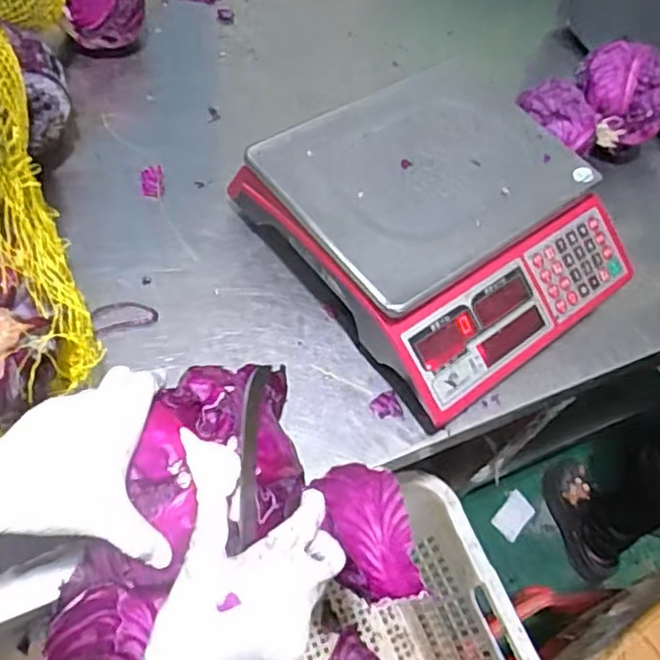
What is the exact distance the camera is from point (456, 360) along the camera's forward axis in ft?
1.900

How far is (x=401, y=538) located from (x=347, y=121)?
0.402 m

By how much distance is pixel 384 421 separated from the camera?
59.9cm

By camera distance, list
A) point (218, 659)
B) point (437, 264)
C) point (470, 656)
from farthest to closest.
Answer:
1. point (470, 656)
2. point (437, 264)
3. point (218, 659)

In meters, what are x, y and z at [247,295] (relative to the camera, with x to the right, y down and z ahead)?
(-0.083, -0.035, 0.649)

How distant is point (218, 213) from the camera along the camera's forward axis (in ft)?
2.304

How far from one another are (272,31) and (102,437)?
0.674m

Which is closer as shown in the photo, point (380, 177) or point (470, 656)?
point (380, 177)

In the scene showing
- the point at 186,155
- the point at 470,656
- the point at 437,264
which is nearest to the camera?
the point at 437,264

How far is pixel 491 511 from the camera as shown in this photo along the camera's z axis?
1345 millimetres

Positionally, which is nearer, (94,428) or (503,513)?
(94,428)

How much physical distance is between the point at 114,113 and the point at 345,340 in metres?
0.387

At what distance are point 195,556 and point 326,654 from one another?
0.639 meters

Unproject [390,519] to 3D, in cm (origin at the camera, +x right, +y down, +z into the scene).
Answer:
(5.4, 16.8, 57.3)

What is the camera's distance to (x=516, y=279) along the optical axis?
0.615 meters

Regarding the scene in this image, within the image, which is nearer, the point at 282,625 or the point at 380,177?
the point at 282,625

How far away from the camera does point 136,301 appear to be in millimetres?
627

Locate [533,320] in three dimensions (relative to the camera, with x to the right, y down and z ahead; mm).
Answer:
(195, -9, 620)

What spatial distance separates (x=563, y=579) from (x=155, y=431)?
1125mm

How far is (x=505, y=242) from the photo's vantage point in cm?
58.7

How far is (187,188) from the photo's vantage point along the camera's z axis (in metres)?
0.708

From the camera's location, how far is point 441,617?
0.881m

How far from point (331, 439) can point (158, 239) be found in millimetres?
274
